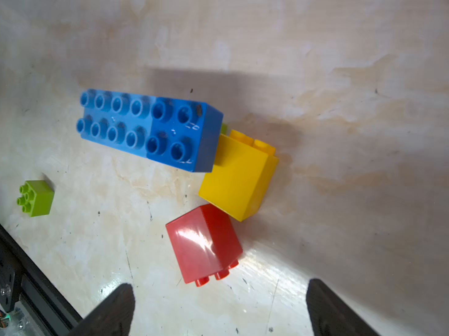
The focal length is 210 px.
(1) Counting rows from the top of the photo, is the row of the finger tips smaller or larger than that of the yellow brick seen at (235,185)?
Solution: Larger.
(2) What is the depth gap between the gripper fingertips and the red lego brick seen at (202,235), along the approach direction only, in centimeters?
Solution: 3.8 cm.
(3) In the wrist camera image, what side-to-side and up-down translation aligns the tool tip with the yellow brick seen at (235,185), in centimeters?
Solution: Right 0.7 cm, then up 3.1 cm.
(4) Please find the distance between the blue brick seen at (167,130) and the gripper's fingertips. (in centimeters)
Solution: 7.9 cm.
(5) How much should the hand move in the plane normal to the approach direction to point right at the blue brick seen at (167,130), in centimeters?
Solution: Left 2.8 cm, then up 6.0 cm.
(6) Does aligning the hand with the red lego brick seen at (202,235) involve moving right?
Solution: No.
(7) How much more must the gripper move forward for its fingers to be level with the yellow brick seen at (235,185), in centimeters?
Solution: 4.2 cm.
